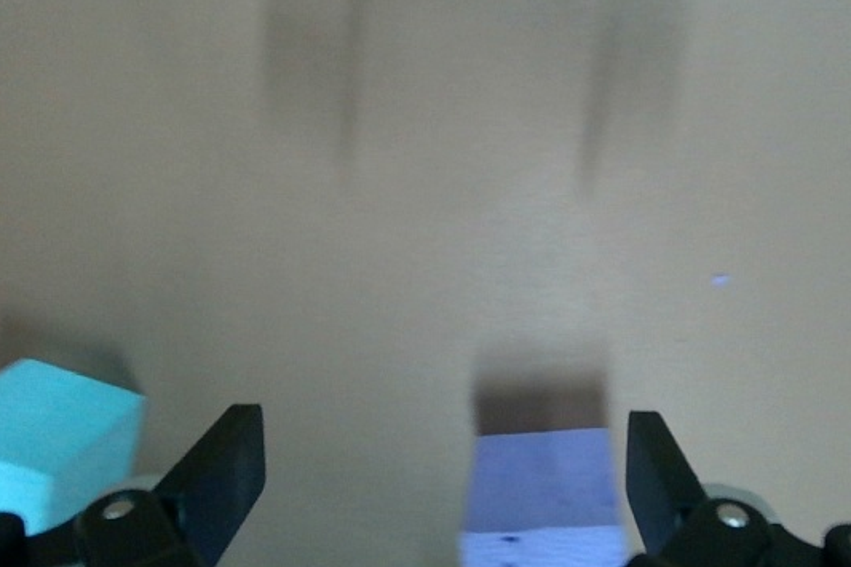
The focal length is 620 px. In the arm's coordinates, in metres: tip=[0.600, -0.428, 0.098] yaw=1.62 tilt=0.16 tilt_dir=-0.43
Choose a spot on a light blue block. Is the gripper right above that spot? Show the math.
Light blue block: pixel (53, 432)
Spot straight below the gripper: (478, 298)
Error right in the image ≈ -0.172 m
Error up in the image ≈ -0.045 m
Image right, in the arm's axes = (cos(yaw), sin(yaw)) = (cos(1.62), sin(1.62)) = (-0.049, 0.999)
Image up, in the arm's axes = (-sin(yaw), cos(yaw)) = (-0.999, -0.049)
Move = error right × image right + error up × image up = -0.172 × (-0.049, 0.999) + (-0.045) × (-0.999, -0.049) = (0.053, -0.170) m
New position = tip + move = (0.600, -0.428) + (0.053, -0.170) = (0.653, -0.598) m
Length of the move = √(0.053² + (-0.170)²) = 0.178 m
Lined up (within 0.02 m)? 0.178 ≥ 0.02, so no
